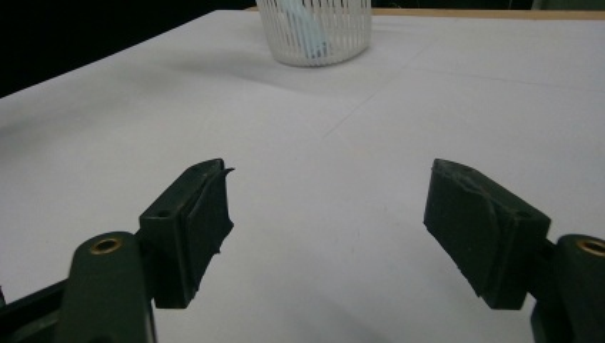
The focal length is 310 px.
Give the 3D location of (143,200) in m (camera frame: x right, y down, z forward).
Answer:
(-0.114, 0.021, 0.222)

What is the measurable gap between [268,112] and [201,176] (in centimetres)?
20.8

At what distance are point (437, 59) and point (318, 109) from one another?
13.6 cm

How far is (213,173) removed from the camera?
0.089 m

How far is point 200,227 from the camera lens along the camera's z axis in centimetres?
7.8

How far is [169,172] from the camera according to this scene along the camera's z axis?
244 mm

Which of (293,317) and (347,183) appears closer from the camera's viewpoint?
(293,317)

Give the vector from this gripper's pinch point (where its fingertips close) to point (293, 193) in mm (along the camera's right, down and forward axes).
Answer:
(-14, 8, 88)

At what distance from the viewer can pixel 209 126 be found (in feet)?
0.942

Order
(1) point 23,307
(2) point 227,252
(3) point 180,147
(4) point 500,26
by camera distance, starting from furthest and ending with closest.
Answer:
(4) point 500,26
(3) point 180,147
(2) point 227,252
(1) point 23,307

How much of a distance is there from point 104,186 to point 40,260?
0.067m

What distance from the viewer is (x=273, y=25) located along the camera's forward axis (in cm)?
34.1

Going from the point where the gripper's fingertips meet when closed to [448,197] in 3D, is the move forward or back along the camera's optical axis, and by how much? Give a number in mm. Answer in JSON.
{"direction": "back", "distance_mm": 24}

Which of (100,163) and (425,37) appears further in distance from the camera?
(425,37)

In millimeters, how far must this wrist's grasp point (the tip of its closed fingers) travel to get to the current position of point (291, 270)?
65

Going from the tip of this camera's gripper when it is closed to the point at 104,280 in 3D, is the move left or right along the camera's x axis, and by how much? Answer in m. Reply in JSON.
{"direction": "left", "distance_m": 0.045}

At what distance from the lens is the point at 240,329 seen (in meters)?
0.140

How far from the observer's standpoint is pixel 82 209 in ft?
0.746

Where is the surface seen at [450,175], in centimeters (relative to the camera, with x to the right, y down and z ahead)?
(4.3, 0.1, 8.9)

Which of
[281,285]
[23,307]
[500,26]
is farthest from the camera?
[500,26]

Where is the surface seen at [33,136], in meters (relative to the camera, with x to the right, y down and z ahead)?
(-0.296, -0.038, 0.339)

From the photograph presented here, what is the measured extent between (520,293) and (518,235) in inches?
0.63

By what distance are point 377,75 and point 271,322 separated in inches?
9.71

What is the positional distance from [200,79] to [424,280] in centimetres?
34.0

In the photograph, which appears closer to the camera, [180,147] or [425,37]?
[180,147]

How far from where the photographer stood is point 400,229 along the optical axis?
0.542 feet

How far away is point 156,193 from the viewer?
22.5 centimetres
